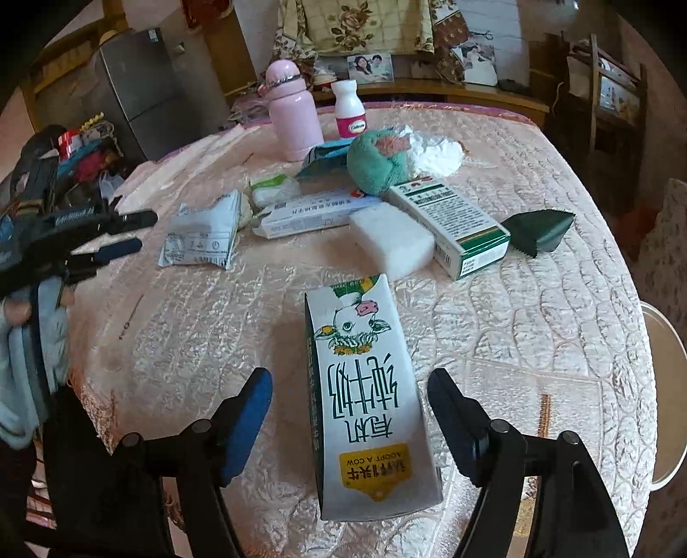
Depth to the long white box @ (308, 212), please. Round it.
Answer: 22 cm
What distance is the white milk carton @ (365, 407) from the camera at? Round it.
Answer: 10 cm
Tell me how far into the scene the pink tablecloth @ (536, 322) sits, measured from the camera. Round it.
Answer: 14 cm
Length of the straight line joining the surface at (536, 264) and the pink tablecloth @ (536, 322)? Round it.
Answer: 6 cm
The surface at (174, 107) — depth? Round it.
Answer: 124 cm
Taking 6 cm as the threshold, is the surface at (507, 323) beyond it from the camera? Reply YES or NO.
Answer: YES
